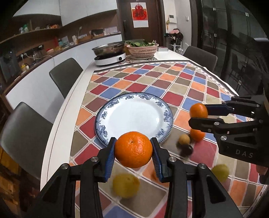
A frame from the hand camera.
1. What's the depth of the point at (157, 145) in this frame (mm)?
about 98 mm
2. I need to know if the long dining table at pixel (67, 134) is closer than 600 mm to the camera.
yes
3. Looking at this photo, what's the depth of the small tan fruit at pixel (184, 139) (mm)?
about 203 mm
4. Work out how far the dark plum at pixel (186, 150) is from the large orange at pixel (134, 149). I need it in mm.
about 155 mm
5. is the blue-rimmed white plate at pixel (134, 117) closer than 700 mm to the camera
yes
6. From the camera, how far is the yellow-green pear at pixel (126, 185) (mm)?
about 135 mm
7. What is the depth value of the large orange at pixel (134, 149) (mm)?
about 85 mm
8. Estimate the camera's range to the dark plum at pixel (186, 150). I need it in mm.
about 186 mm
